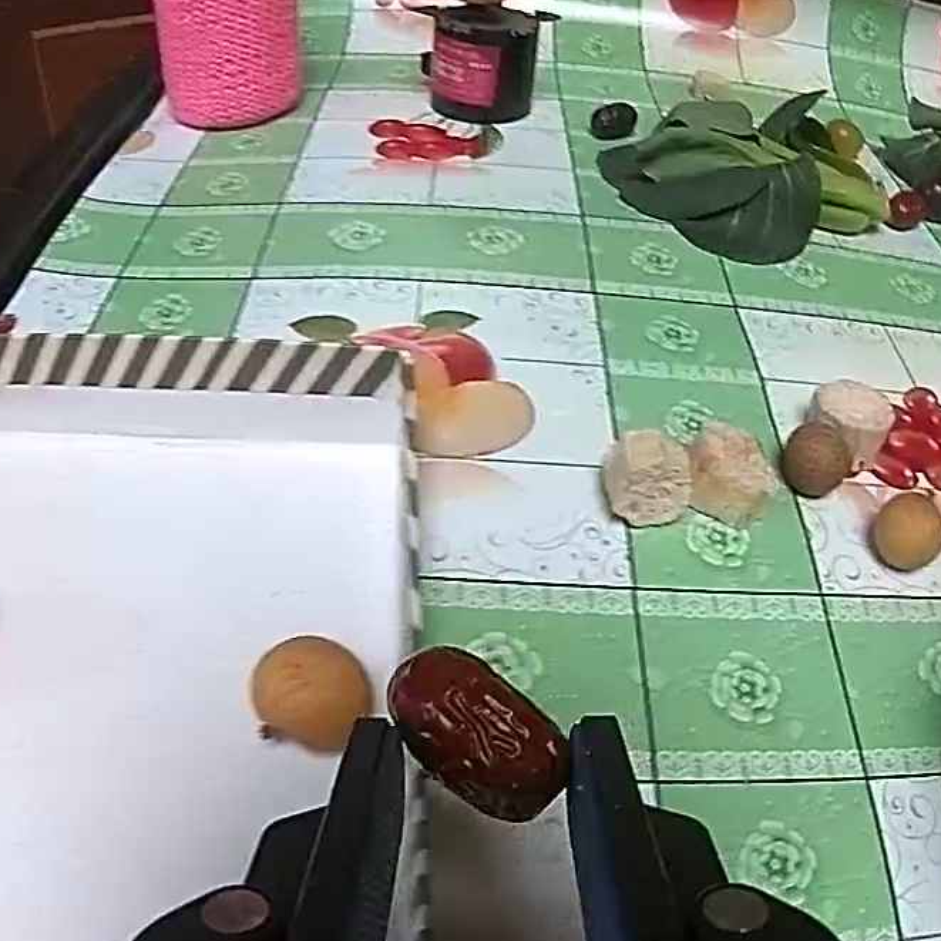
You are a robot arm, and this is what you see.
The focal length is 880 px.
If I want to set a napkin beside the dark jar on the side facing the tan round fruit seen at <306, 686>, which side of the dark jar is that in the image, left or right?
left
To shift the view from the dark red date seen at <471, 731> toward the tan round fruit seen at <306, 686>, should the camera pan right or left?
left
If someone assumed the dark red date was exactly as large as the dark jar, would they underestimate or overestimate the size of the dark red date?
overestimate
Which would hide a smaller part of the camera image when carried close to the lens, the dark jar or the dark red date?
the dark red date
